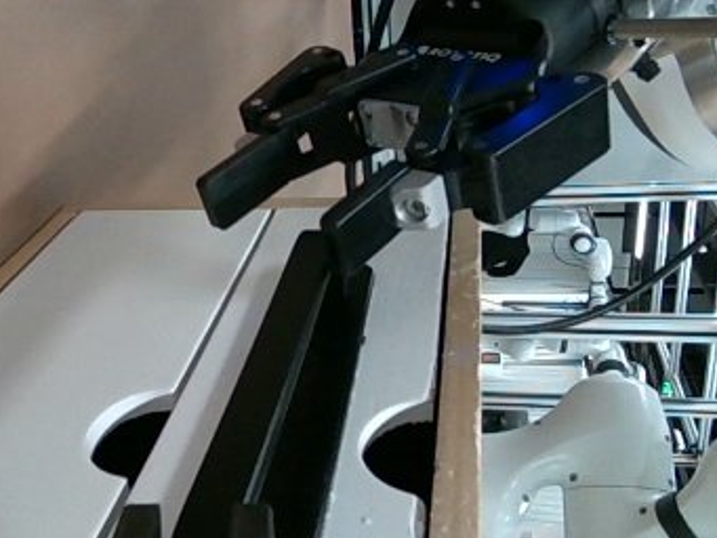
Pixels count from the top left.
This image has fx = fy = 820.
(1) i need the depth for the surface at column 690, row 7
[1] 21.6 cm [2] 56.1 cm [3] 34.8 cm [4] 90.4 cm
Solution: 3
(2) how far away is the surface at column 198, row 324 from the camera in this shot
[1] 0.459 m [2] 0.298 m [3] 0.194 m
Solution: 2
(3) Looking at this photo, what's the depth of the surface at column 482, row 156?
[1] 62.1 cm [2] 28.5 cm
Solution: 2
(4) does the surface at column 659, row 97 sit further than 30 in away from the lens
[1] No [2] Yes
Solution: 1
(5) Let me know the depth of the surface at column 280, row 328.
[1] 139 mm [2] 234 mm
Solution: 2
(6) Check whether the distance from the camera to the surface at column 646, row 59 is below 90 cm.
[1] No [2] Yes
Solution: 2
